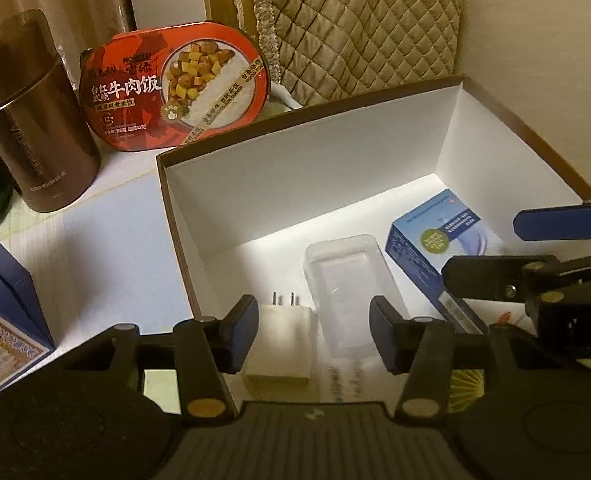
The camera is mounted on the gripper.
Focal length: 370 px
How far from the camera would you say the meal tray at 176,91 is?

33.4 cm

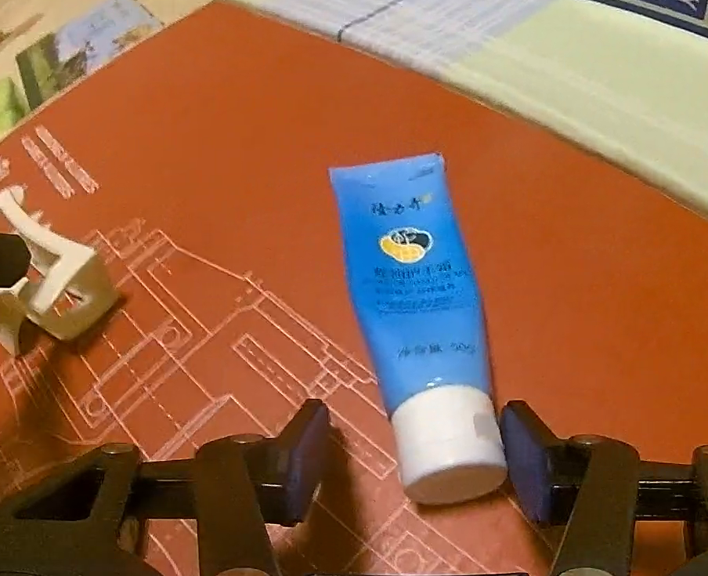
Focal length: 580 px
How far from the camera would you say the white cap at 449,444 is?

12.5 cm

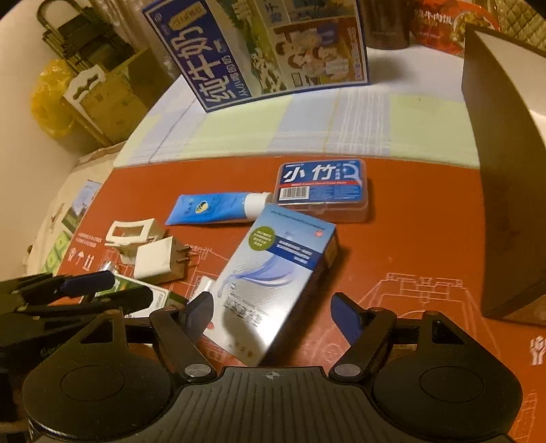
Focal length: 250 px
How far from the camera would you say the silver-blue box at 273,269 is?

18.1 cm

